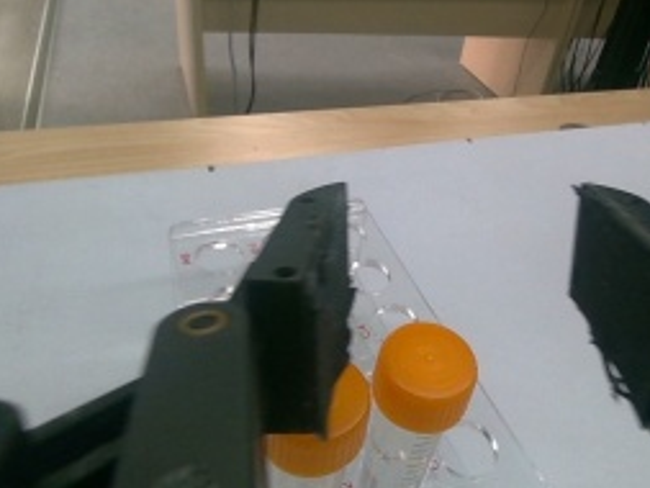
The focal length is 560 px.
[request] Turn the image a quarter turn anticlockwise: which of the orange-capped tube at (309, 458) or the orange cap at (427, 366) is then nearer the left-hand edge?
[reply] The orange cap
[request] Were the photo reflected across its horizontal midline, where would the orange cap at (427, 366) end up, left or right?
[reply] Right
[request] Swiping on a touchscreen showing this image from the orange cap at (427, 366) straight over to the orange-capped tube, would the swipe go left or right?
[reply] Left
